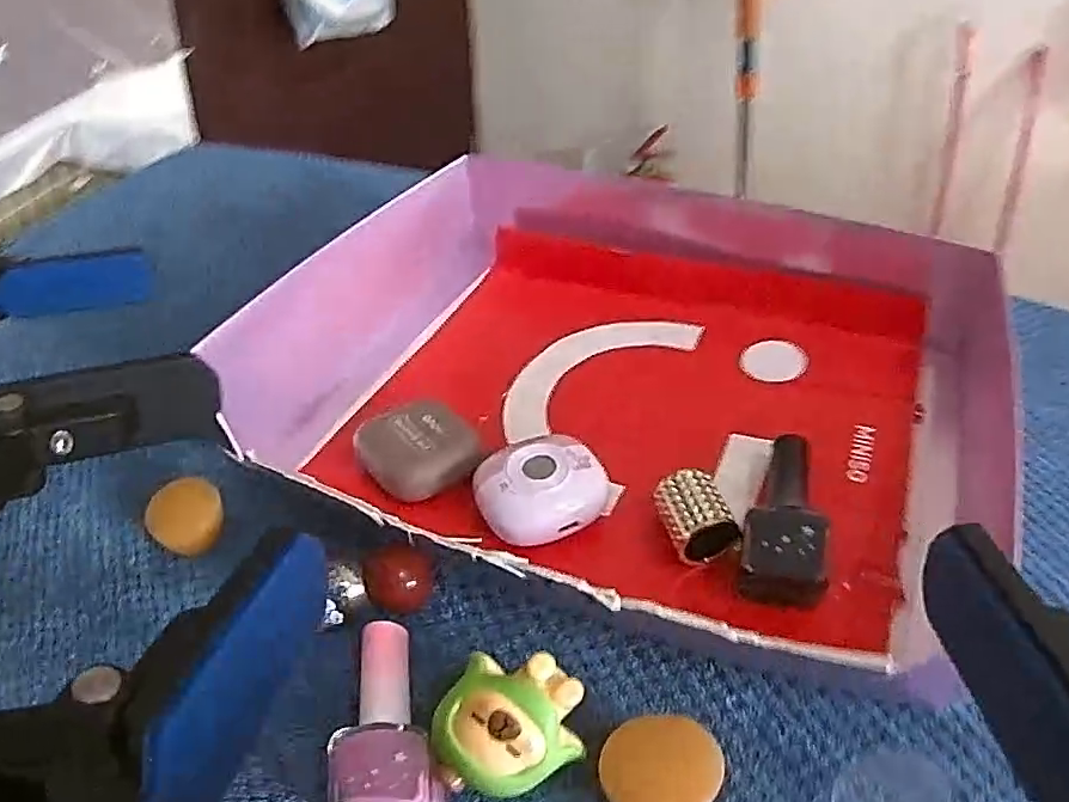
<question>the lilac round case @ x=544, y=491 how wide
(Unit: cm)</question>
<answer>5.1cm or so.</answer>
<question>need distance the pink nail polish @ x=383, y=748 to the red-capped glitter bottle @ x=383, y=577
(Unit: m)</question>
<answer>Approximately 0.068m.</answer>
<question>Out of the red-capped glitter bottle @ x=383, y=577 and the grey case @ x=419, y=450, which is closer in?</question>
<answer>The red-capped glitter bottle, I think.</answer>
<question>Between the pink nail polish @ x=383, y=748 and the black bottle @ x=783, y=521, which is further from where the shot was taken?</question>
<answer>Farther: the black bottle</answer>
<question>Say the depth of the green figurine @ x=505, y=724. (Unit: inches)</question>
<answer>7.5in from the camera.</answer>
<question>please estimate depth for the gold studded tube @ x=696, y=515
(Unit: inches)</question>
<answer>Estimated at 10.6in.</answer>
